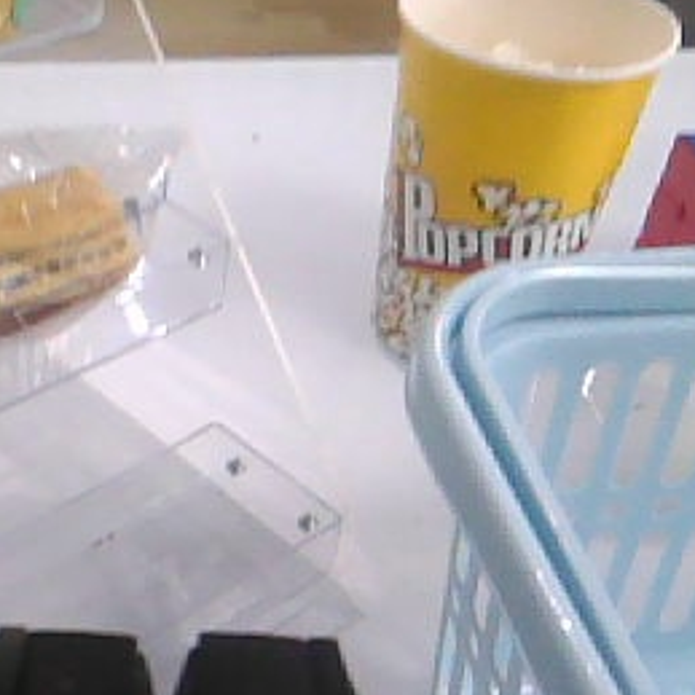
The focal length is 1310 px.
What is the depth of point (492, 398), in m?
0.351
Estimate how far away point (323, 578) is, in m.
0.554
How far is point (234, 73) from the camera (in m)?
0.908
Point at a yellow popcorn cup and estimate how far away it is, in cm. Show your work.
Pixel: (516, 165)
Edge pixels: (392, 149), (617, 166)
Apparent span = sqrt((617 - 392)^2 + (166 - 149)^2) = 226 px
Real span ≈ 9.7 cm
Distance from the camera = focal length * real span / apparent span = 1310 * 9.7 / 226 = 56.2 cm
